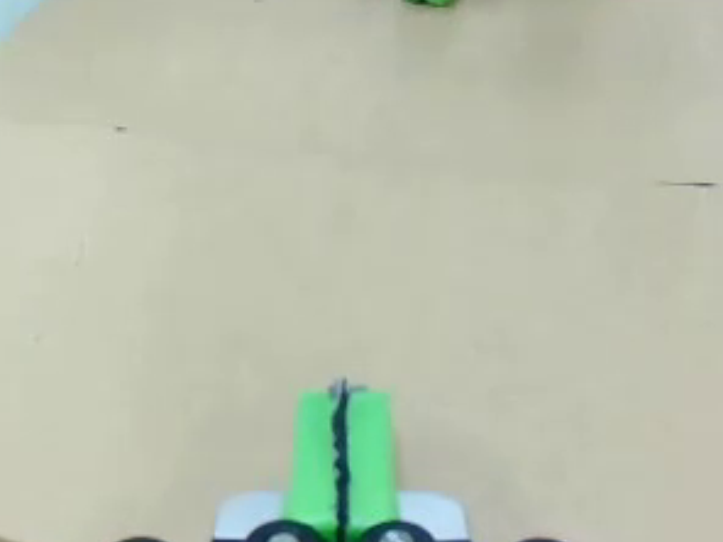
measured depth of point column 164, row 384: 19 cm
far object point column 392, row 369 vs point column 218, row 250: point column 218, row 250
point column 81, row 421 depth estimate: 18 cm
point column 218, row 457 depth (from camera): 17 cm
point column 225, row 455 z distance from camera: 17 cm
